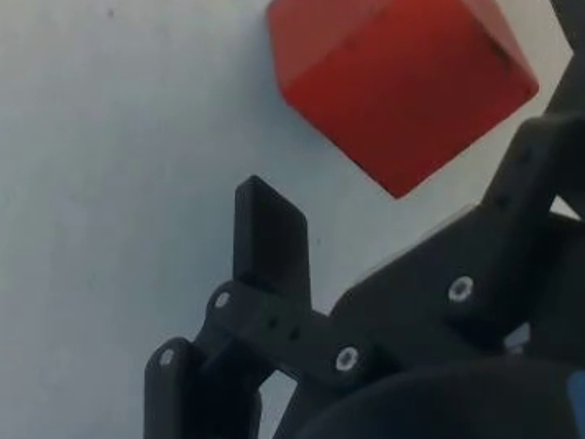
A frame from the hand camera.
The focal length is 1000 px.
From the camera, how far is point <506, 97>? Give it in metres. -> 0.25 metres
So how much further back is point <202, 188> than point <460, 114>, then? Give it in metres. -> 0.07 metres
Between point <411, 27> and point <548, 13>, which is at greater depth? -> point <548, 13>
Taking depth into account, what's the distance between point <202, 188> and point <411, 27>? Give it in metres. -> 0.11 metres
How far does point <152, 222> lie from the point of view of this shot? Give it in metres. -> 0.33 metres
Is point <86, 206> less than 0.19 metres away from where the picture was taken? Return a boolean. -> false
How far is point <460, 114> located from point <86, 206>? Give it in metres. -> 0.13 metres
